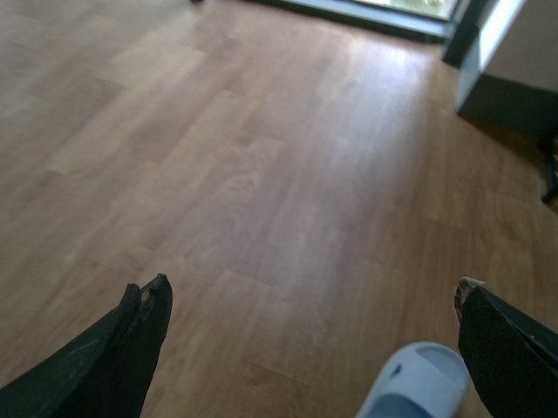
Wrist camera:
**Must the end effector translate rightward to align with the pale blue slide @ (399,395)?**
yes

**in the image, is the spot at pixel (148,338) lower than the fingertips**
yes

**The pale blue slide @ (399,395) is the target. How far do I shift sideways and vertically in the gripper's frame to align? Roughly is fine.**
14 cm right, then 34 cm down

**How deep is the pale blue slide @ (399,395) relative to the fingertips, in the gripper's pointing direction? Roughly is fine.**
18 cm

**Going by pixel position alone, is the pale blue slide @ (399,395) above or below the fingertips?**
below

